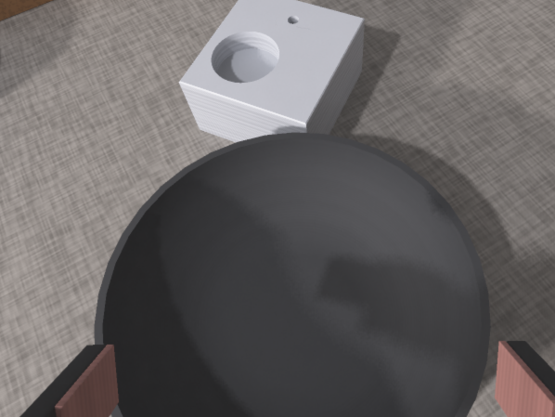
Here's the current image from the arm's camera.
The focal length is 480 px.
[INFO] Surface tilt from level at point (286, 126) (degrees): 90
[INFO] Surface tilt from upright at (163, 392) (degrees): 41
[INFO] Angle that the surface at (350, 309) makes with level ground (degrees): 0
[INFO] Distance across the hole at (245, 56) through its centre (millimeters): 32
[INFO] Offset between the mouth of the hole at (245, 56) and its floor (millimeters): 11
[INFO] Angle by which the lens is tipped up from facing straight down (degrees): 28
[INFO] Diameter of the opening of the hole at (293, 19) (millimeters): 6
